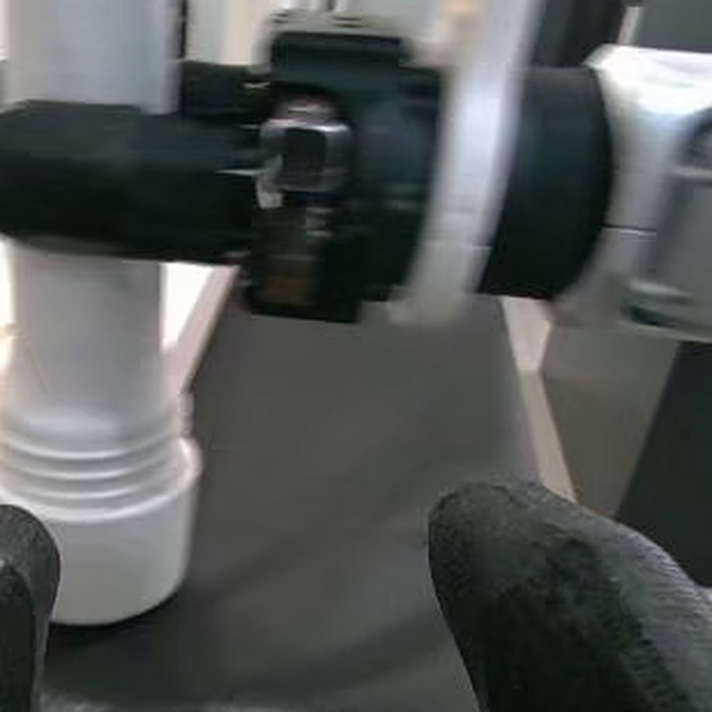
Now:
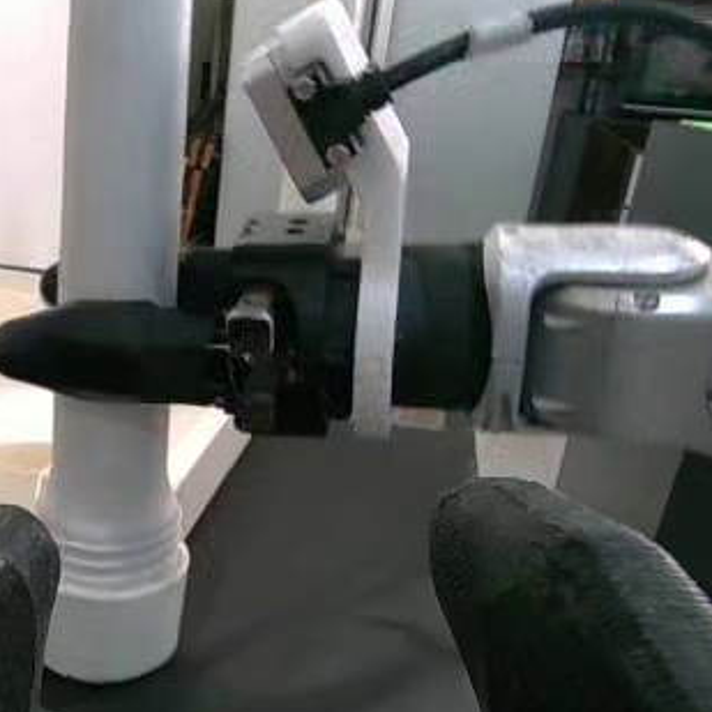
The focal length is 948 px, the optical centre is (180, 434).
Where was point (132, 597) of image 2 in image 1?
[124, 518]
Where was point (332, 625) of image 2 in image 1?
[361, 540]
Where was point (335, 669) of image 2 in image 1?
[370, 593]
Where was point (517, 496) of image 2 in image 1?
on the gripper
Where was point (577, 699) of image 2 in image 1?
on the gripper
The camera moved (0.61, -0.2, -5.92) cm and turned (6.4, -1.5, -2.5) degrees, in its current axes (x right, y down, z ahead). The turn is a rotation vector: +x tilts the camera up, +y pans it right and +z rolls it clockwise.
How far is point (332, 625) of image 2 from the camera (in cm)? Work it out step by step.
In image 1: (361, 540)
Lens distortion: small
Without the rotation = (361, 540) rotated by (-6.4, 1.5, 2.5) degrees = (383, 659)
Parallax in x = 383 - 332 = 51 px
Pixels from centre = 383 - 180 = 203 px
Depth = (focal length * move right - pixels from centre * move ahead) / parallax = (948 * 0.61 - 203 * (-5.92)) / 51 = (578.28 - (-1201.76)) / 51 = 1780.04 / 51 = 34.9 cm
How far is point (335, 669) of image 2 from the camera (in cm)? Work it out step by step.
In image 1: (370, 593)
Lens distortion: small
Without the rotation = (370, 593) rotated by (-6.4, 1.5, 2.5) degrees = (392, 715)
Parallax in x = 392 - 335 = 57 px
Pixels from centre = 392 - 180 = 212 px
Depth = (focal length * move right - pixels from centre * move ahead) / parallax = (948 * 0.61 - 212 * (-5.92)) / 57 = (578.28 - (-1255.04)) / 57 = 1833.32 / 57 = 32.2 cm
